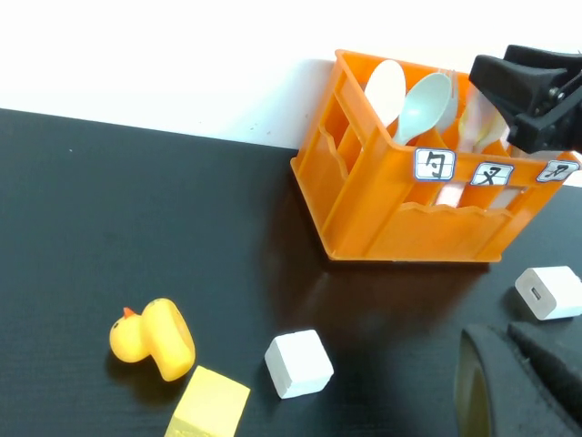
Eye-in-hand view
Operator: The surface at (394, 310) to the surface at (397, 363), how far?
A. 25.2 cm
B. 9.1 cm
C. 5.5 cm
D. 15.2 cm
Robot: C
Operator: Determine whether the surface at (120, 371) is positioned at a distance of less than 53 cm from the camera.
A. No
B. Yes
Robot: B
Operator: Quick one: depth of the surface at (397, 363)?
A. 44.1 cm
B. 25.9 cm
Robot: A
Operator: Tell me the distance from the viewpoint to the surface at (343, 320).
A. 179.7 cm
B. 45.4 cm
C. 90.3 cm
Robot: B
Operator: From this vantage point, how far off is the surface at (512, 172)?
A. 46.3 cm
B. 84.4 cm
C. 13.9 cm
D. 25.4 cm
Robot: A
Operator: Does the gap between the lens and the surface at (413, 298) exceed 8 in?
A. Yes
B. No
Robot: A
